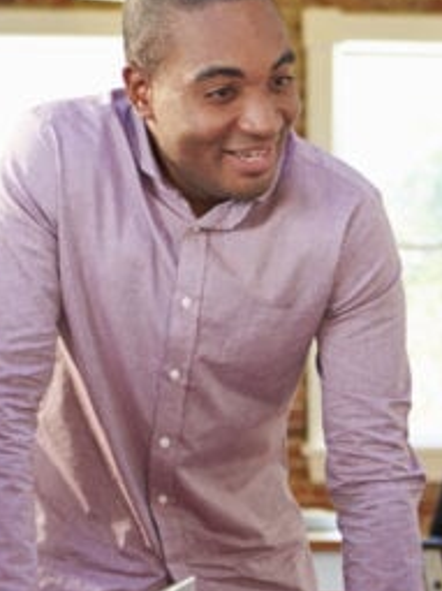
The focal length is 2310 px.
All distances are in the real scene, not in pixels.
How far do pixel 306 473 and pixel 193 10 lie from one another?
6.75 metres

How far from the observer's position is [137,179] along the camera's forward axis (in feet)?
9.92

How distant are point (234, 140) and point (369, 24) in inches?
269

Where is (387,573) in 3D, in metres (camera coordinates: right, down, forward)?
(0.22, 0.36, 2.98)

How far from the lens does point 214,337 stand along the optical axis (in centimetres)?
302

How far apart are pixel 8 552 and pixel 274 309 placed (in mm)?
482

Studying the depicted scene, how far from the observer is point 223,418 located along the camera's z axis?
120 inches

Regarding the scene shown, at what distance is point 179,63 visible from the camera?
2.84 m

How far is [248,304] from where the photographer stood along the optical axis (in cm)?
302

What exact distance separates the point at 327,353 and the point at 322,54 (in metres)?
6.54

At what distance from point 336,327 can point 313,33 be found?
653 cm

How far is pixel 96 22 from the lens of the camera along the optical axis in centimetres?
944

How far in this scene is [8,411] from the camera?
2.91 m

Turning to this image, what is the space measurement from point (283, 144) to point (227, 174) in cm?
18

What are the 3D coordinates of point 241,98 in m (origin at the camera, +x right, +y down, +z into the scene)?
(0.03, -0.24, 2.80)

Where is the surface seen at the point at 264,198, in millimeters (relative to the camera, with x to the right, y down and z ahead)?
(58, -127, 3031)

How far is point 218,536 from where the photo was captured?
10.1 feet

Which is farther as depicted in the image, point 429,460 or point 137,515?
point 429,460

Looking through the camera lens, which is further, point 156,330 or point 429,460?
point 429,460

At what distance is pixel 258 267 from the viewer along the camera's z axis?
9.92 feet
